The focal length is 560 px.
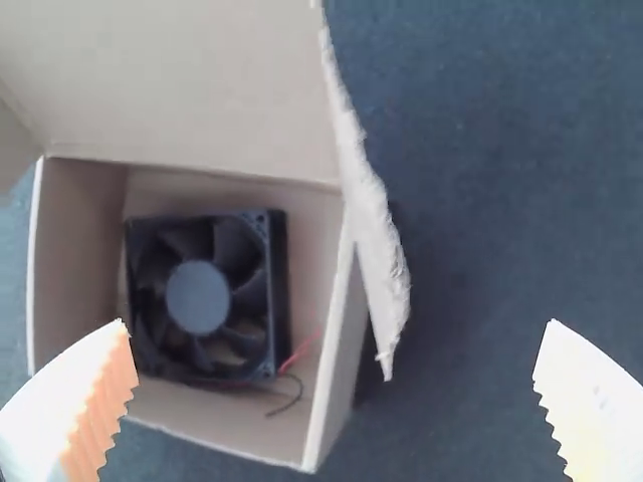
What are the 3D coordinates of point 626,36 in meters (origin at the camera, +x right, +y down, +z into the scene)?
(0.185, -0.135, 0.269)

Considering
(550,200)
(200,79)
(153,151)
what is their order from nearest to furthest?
(200,79) → (153,151) → (550,200)

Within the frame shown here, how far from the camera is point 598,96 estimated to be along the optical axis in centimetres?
27.8

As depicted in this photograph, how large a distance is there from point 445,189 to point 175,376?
196 millimetres

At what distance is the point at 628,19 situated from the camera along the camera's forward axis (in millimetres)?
268

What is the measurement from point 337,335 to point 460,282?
10.7cm

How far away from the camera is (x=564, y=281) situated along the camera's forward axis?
29.0 cm

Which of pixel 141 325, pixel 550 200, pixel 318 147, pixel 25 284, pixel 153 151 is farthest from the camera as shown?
pixel 25 284

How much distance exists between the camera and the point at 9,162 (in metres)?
0.229

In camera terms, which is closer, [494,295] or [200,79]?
[200,79]

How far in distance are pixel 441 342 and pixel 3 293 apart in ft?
1.118

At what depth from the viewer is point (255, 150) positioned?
21.7cm

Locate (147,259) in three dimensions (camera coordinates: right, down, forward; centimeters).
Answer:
(-11.1, 0.4, 32.2)

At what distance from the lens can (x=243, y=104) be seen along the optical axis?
0.627ft

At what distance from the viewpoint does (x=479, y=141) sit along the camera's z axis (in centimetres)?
29.6

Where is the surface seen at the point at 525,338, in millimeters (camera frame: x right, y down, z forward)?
(112, 49, 296)

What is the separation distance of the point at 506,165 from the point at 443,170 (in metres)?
0.037

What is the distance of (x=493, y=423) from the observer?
0.302m

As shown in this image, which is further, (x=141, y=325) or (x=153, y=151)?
(x=141, y=325)

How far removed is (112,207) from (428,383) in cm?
22.3

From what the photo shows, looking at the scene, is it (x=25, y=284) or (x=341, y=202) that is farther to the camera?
(x=25, y=284)

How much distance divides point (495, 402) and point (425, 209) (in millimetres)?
120

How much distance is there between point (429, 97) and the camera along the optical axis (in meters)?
0.301
